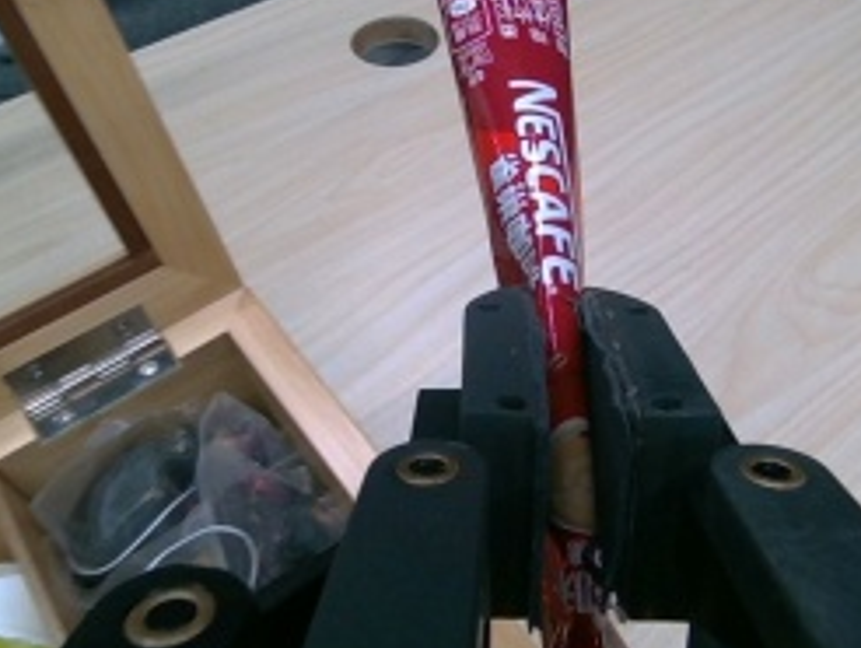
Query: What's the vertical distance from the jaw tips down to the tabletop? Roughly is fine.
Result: about 15 centimeters
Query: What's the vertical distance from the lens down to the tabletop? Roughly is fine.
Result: about 25 centimeters
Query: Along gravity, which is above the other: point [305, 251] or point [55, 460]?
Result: point [55, 460]
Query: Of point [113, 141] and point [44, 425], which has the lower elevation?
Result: point [44, 425]
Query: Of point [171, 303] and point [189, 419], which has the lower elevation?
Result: point [189, 419]
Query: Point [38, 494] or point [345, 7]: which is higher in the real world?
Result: point [38, 494]
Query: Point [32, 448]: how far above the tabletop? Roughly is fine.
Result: about 7 centimeters
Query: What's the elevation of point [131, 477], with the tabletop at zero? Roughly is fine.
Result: about 6 centimeters
